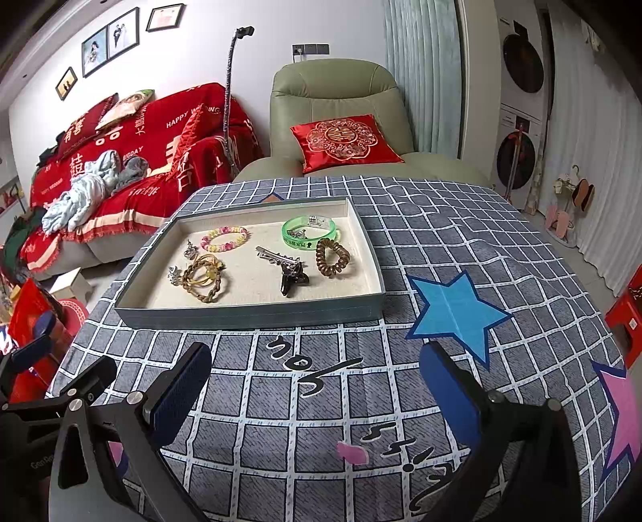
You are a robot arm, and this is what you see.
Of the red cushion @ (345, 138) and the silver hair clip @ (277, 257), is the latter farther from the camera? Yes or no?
no
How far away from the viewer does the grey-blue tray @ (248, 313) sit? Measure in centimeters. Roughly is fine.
21 cm
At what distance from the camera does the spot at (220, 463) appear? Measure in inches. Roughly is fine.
5 in
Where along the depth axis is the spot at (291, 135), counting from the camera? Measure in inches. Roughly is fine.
43 in
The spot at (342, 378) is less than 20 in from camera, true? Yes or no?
yes
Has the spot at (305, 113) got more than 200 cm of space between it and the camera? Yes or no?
no
